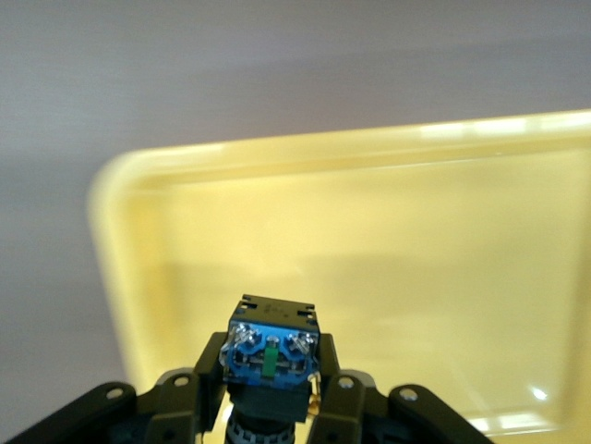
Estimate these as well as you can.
Seen from the camera, the tray seen at (388,240) lies at a depth of 23.7 centimeters.
Along the viewing axis, the spot at (514,408) lies beyond the spot at (162,197) by 4.9 centimeters.
The camera's distance to the spot at (283,76) comes out to 21.1 centimeters.
Relative to the camera, the spot at (30,410) sits at a depth of 26.5 centimeters.
The 3D distance between the tray seen at (388,240) and the spot at (376,114) comes to 8.1 centimeters.
The spot at (321,167) appears at a camera distance of 22.4 centimeters.
The distance from the camera to the spot at (376,114) is 21.7 centimeters.
The range from the camera to the spot at (382,286) is 24.5 centimeters.
